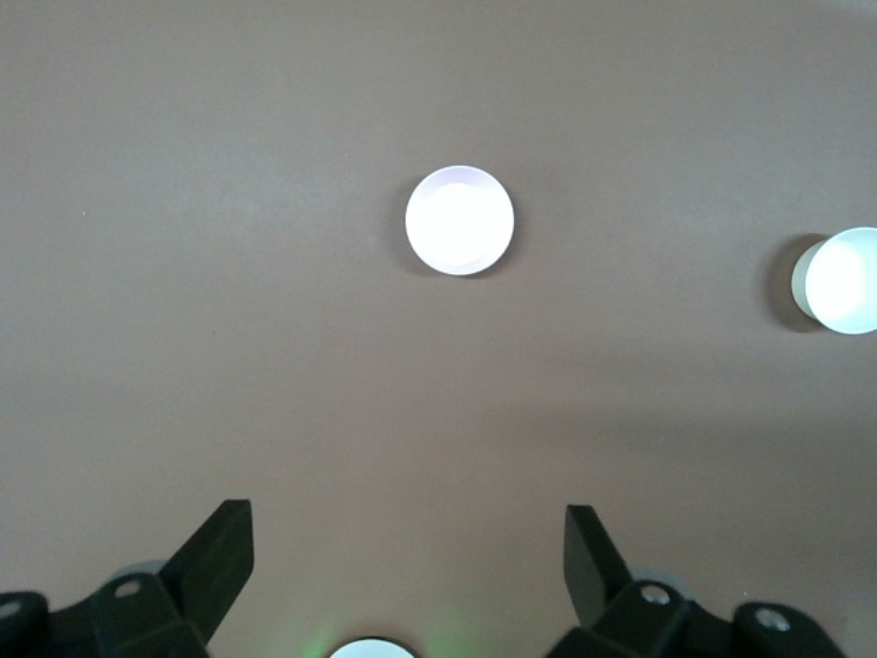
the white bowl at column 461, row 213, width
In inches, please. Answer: 4.8
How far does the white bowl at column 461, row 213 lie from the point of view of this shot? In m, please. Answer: 0.625
